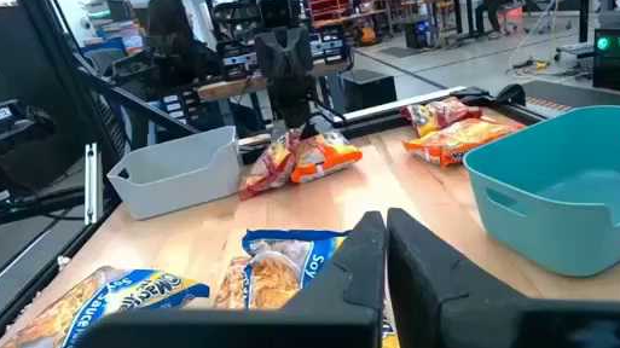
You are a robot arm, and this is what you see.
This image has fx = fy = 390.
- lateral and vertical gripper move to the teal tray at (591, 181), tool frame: right 0.26 m, then down 0.11 m
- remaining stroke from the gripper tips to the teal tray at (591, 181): 0.31 m
